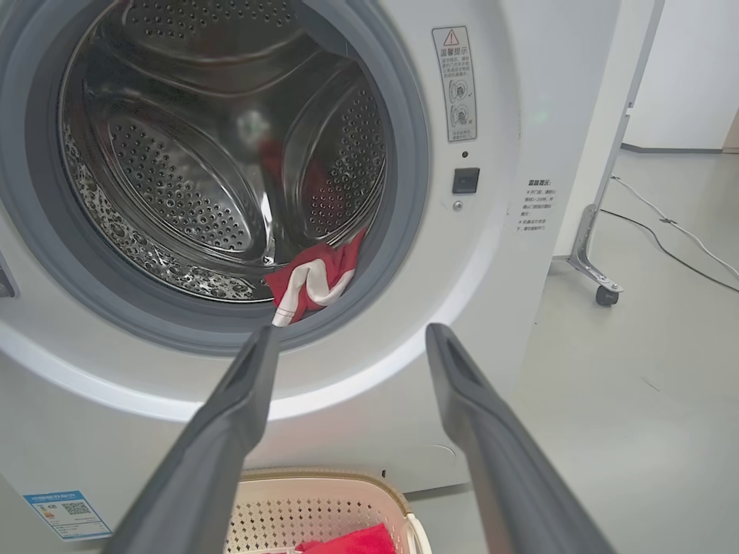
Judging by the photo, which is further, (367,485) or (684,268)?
(684,268)

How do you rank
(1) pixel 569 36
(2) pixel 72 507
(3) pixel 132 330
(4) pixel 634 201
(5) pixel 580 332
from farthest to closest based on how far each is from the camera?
(4) pixel 634 201, (5) pixel 580 332, (2) pixel 72 507, (3) pixel 132 330, (1) pixel 569 36

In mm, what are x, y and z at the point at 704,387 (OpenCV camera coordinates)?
(670, 221, 767)

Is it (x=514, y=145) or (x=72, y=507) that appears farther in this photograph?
(x=72, y=507)

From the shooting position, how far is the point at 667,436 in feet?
2.174

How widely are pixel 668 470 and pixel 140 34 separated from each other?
0.982 metres

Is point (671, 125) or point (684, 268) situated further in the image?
point (671, 125)

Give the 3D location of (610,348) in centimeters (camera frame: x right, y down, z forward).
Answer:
(53.3, 15.8, 85.8)

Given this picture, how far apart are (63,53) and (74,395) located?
27.6 cm

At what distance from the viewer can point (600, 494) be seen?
560 millimetres

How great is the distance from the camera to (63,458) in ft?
1.146

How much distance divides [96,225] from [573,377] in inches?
32.99

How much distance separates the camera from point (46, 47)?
0.666ft

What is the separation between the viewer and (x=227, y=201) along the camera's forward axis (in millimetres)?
577

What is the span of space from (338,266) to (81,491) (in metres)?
0.370

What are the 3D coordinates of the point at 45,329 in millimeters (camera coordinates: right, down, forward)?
(-275, 45, 296)

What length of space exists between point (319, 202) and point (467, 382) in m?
0.550

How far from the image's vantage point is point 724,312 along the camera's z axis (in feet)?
3.242

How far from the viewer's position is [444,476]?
503 mm

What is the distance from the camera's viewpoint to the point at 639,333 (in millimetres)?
905

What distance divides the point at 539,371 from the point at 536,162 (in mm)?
604

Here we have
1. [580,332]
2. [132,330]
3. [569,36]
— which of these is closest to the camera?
[569,36]

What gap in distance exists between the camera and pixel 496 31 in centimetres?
24.7
